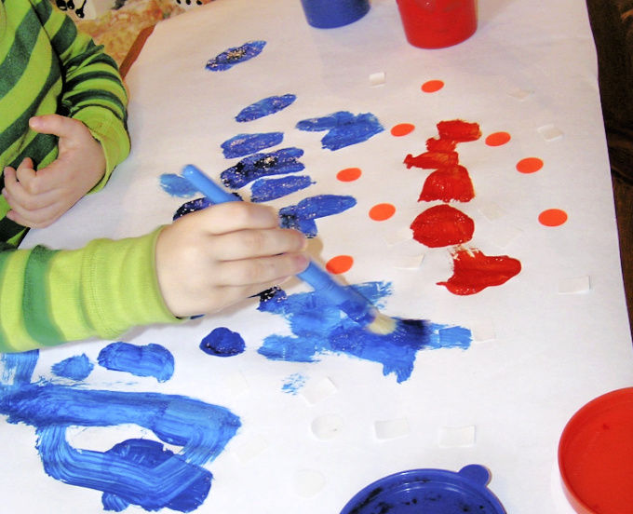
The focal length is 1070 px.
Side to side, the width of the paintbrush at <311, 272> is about 13 mm.
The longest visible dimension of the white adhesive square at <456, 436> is 20 mm.
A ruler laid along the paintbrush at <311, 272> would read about 164 mm.
